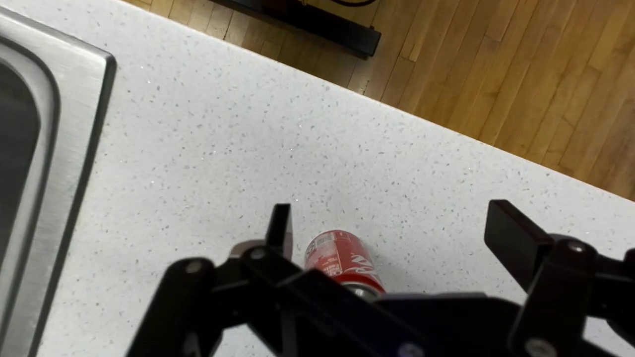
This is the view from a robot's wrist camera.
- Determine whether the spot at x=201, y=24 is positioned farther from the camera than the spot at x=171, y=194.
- yes
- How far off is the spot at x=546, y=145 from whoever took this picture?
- 1.287 m
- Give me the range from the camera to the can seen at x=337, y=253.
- 0.271 m
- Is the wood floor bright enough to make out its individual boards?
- Yes, the floor is lit well enough that the separate boards are easy to see.
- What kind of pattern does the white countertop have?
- Small scattered speckles
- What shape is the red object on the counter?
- Cylindrical
